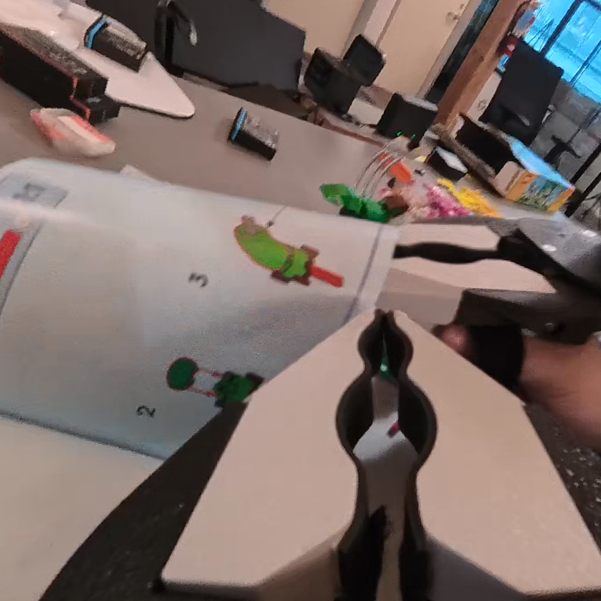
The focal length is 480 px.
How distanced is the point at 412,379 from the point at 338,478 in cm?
3.1

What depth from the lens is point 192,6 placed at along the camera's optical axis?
23.22 inches

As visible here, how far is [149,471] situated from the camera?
170 millimetres

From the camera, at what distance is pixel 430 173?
72.5 centimetres

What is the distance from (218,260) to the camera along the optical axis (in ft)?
0.557

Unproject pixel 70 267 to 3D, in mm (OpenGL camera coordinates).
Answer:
(-68, 8, -168)

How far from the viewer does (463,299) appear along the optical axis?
170mm

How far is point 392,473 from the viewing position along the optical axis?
225mm

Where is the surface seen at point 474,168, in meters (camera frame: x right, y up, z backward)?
(0.310, 0.227, -0.831)

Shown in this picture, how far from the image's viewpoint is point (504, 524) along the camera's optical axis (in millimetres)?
64

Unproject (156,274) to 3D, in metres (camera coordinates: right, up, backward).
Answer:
(-0.044, 0.007, -0.168)

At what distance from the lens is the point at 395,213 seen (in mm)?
365

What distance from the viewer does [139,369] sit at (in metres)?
0.165
